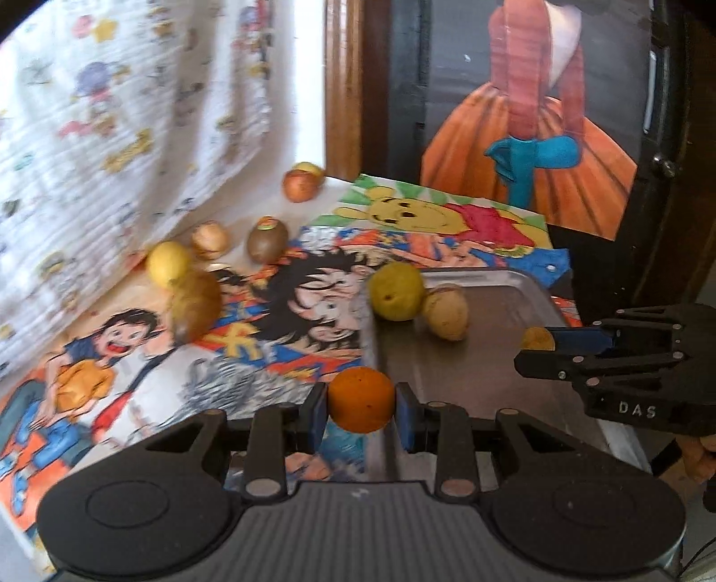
**Estimate the extra distance from the camera to pixel (x=405, y=156) compared with pixel (x=465, y=57). Answer in millimetres.**
203 mm

**Estimate the extra distance from the camera to pixel (x=527, y=61) compared with pixel (x=123, y=74). Answer in millimetres.**
346 mm

**Estimate the extra distance from the camera to pixel (x=361, y=73) compared with pixel (x=155, y=286). Answer in millimetres.**
176 mm

**Estimate the real-world distance between pixel (x=361, y=73) and pixel (x=405, y=156). Answer in millimetres.**
302 mm

**Please tell me the depth of pixel (x=221, y=297) as seen from the camera. Answer in millimetres.**
291 mm

